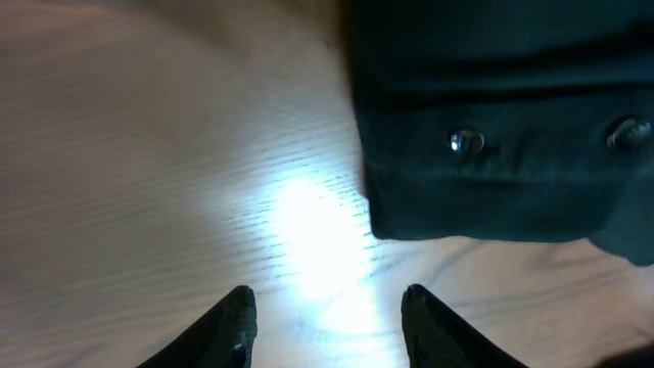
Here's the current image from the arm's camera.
(1) What is the distance between point <140, 257> and point <311, 328>, measured point to point? I need it in mm. Number only.
Solution: 124
(2) Need depth of point <311, 328> from the camera. I need it in mm. Number only.
Solution: 239
(3) Point <272, 238> — depth? I need it in mm. Number only.
Solution: 205
(4) the depth at point <429, 196>? I need it in mm. Number only.
Solution: 183
(5) How much depth separates point <156, 103> from point <501, 327>? I need it in mm. Number only.
Solution: 108
(6) From this vantage point, how far off is point <391, 57>? I need it in mm. Number only.
Solution: 162
(7) How far does the camera sit from point <140, 257>? I need it in mm. Number only.
Solution: 196
(8) For the log: distance between point <501, 327> and point <391, 57>? I need it in mm. Number only.
Solution: 239
